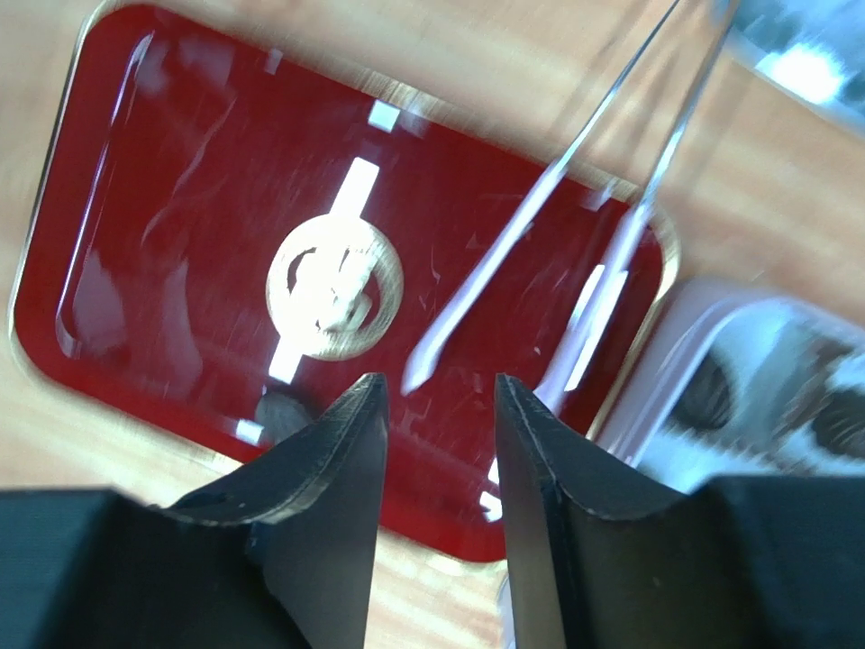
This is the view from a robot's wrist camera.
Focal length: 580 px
Tell me the sideways distance I'd have to cover to line up with the red tray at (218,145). I need it in cm. -> 9.1 cm to the left
What is the Euclidean distance from the gripper fingertips to the chocolate at (855,435), in cm? -> about 17.4 cm
Along the gripper's forward direction, how far do the fingertips have left to the red tray, in cm? -> about 12.4 cm
